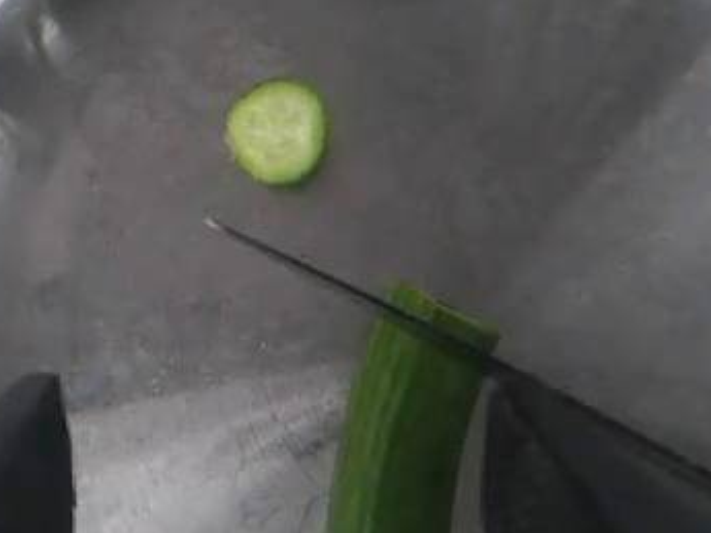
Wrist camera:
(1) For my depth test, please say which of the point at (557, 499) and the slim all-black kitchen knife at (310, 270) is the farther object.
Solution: slim all-black kitchen knife at (310, 270)
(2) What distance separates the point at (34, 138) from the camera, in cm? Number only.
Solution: 23.0
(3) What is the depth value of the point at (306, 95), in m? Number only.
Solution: 0.233
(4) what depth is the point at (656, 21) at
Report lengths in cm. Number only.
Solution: 25.0
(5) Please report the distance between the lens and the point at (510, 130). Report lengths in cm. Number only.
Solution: 24.4
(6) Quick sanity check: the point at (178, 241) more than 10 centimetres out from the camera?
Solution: Yes
